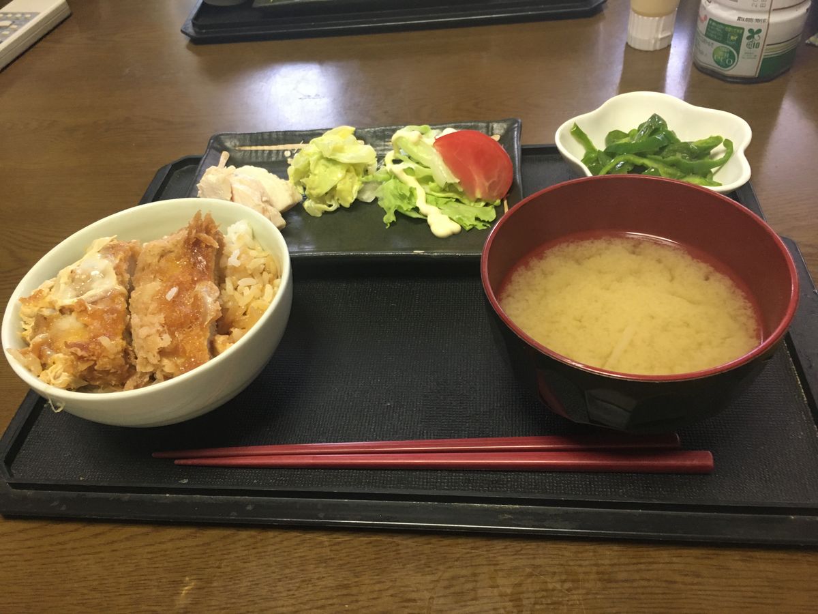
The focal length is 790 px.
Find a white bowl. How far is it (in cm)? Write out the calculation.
Location: (676, 121)
Opposite edges: (562, 124), (750, 139)
Size in pixels = sqrt((750 - 562)^2 + (139 - 124)^2) = 189 px
Actual size: about 10.7 cm
Depth = focal length * actual size / size in pixels = 790 * 10.7 / 189 = 44.7 cm
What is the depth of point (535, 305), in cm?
31.8
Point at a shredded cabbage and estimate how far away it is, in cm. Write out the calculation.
Location: (332, 170)
Opposite edges: (303, 204), (363, 142)
Size in pixels = sqrt((363 - 303)^2 + (204 - 142)^2) = 86 px
Actual size: about 4.8 cm
Depth = focal length * actual size / size in pixels = 790 * 4.8 / 86 = 44.1 cm
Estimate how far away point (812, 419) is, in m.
0.31
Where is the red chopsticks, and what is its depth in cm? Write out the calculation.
Location: (469, 454)
Opposite edges: (154, 454), (710, 454)
Size in pixels = 710 - 154 = 556 px
Actual size: about 22.2 cm
Depth = focal length * actual size / size in pixels = 790 * 22.2 / 556 = 31.5 cm
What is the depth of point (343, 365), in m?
0.36
